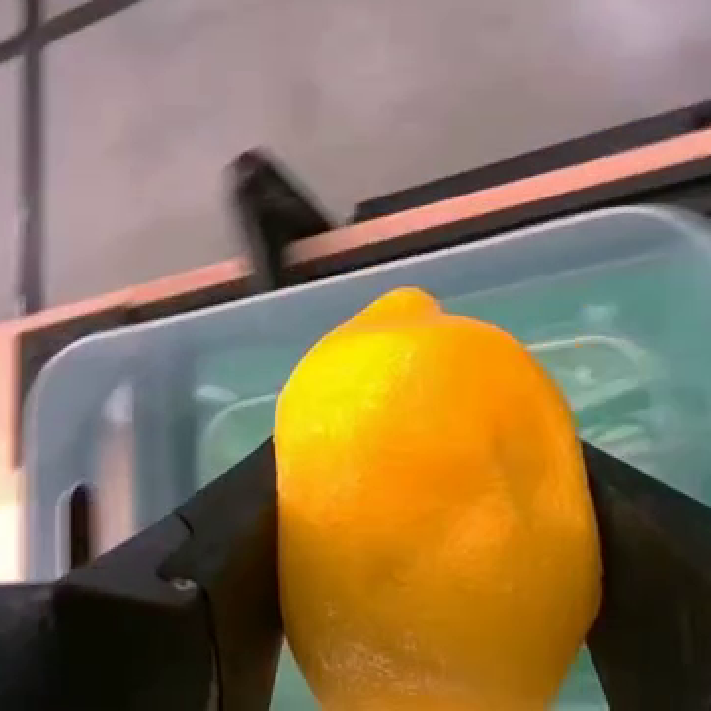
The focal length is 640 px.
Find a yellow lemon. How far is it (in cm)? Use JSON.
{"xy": [439, 534], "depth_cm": 7.9}
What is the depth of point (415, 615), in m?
0.079
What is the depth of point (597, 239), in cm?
22.6
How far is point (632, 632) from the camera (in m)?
0.079
